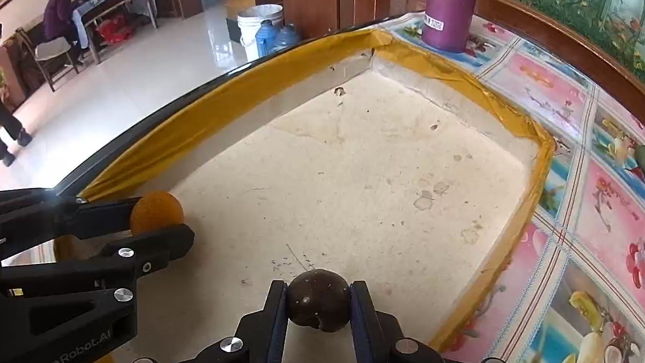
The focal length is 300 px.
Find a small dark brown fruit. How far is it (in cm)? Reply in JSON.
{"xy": [318, 300], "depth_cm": 10.8}
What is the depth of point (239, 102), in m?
0.19
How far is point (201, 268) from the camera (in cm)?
15.7
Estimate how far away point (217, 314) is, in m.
0.14
